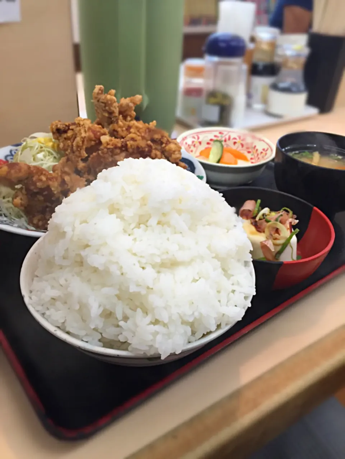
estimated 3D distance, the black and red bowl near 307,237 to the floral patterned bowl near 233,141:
18.3 cm
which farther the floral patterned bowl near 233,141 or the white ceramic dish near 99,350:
The floral patterned bowl
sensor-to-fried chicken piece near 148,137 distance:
48.9 cm
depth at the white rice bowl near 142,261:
34.9 cm
